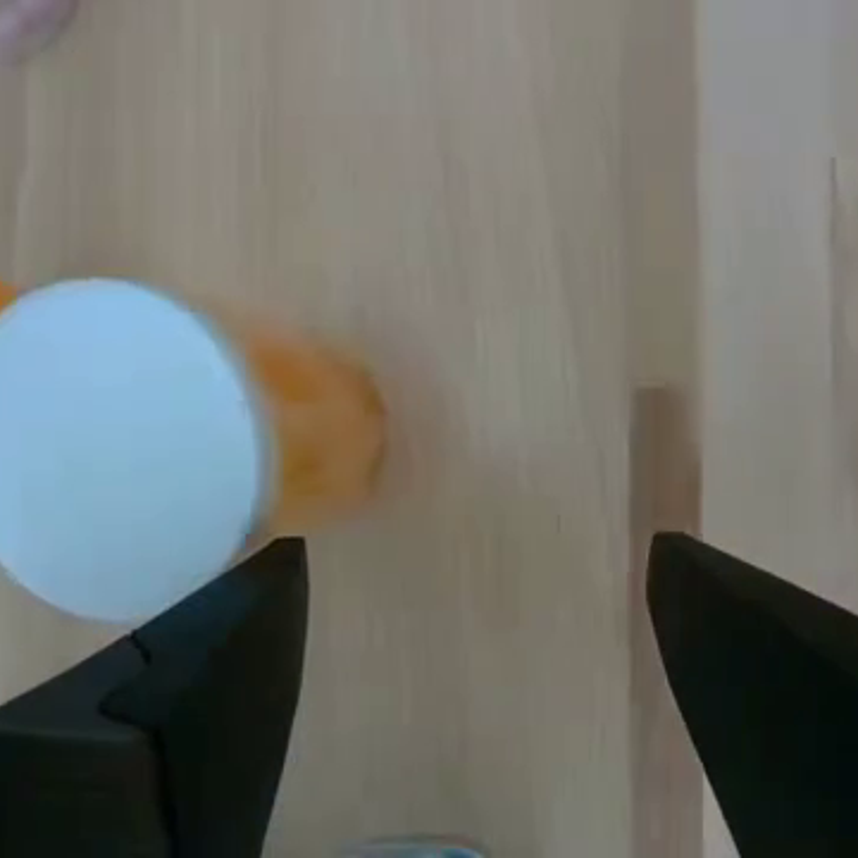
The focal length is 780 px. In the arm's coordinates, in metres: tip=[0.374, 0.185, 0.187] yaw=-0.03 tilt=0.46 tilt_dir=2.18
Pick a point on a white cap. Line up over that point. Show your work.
White cap: pixel (108, 444)
Going straight down, the gripper lands at: (520, 537)
Offset right in the image: about -0.044 m
Offset up in the image: about 0.019 m
Image right, in the arm's axes = (cos(yaw), sin(yaw)) = (cos(-0.03), sin(-0.03)) = (1.000, -0.030)
Image up, in the arm's axes = (-sin(yaw), cos(yaw)) = (0.030, 1.000)
Move = offset right * image right + offset up * image up = -0.044 * (1.000, -0.030) + 0.019 * (0.030, 1.000) = (-0.043, 0.020) m
Goal = tip + move = (0.374, 0.185) + (-0.043, 0.020) = (0.331, 0.205) m
Distance to move = sqrt((-0.043)^2 + 0.020^2) = 0.047 m
Lined up before the move (within 0.02 m)? 0.047 >= 0.02, so no
